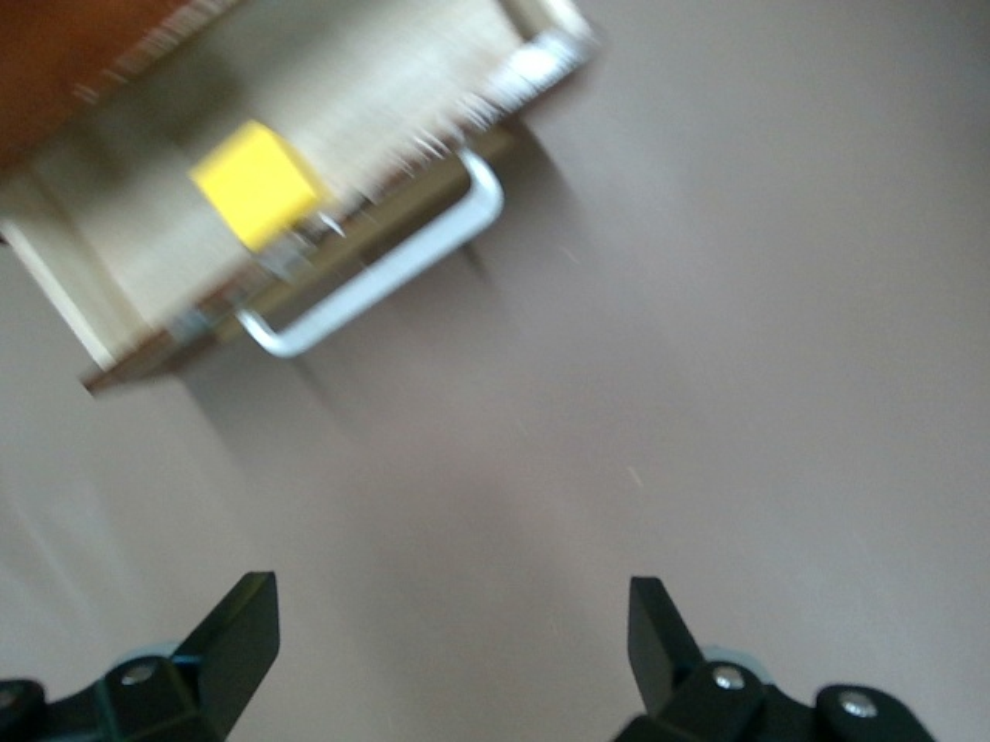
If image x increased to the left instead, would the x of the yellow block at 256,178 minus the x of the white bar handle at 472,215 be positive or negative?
Positive.
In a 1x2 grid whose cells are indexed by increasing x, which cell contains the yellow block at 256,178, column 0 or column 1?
Column 0.
